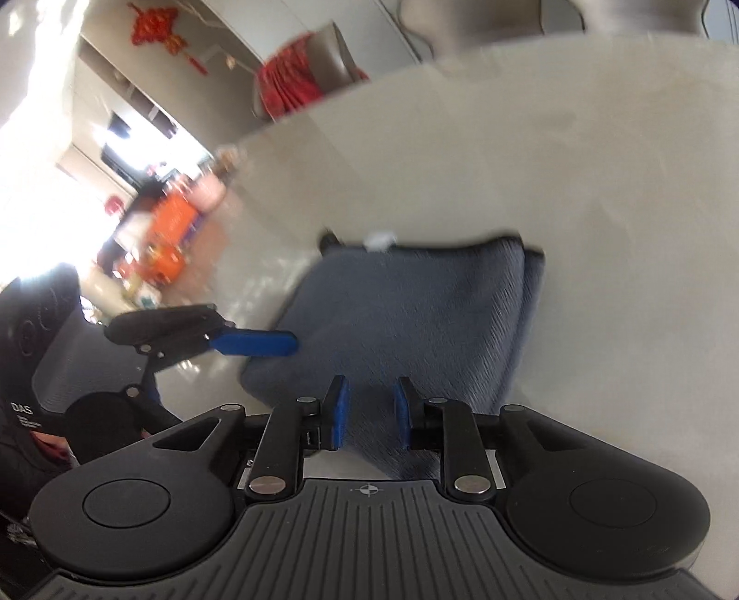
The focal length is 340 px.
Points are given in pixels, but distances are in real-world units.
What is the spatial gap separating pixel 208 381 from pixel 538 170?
0.350 meters

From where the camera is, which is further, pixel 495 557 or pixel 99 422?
pixel 99 422

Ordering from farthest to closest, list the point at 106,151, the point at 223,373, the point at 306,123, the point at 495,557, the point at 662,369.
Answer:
the point at 106,151 > the point at 306,123 > the point at 223,373 > the point at 662,369 > the point at 495,557

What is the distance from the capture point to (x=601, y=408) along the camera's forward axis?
13.2cm

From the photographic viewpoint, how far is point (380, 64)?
121.5cm

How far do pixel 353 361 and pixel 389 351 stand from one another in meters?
0.021

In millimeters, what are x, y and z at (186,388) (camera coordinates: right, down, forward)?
(-202, 88, 332)

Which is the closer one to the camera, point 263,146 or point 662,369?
point 662,369

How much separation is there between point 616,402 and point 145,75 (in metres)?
3.306

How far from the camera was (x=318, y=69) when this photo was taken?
89.0cm

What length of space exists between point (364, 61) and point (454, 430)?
1.590 metres

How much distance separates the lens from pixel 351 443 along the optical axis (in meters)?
0.156

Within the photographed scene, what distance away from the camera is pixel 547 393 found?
152 mm

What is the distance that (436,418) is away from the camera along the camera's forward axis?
0.096m

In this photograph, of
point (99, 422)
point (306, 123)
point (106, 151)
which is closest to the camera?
point (99, 422)

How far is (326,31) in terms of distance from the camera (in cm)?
78.9

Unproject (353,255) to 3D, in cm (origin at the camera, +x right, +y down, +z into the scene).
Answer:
(-1.4, -3.9, 25.9)

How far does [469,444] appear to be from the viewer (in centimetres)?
7.3

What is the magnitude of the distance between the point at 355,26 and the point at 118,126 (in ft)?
10.019

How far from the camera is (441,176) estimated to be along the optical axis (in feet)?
0.922

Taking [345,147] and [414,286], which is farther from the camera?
[345,147]

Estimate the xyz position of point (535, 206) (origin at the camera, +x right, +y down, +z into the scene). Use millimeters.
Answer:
(111, -69, 209)

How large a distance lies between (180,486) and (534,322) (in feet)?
0.581
